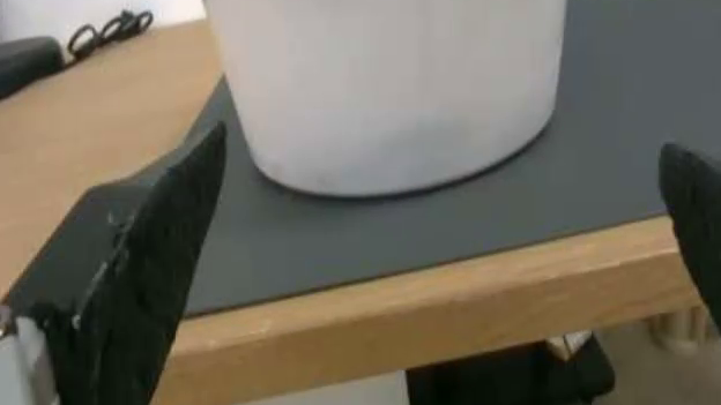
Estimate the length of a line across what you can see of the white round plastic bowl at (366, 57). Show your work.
Actual size ~ 18.8 cm
Endpoints: (230, 86), (564, 15)
Apparent size = sqrt((564 - 230)**2 + (86 - 15)**2) = 341 px
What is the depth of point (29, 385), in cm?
7.0
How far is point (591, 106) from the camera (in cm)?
37.1
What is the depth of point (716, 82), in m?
0.37
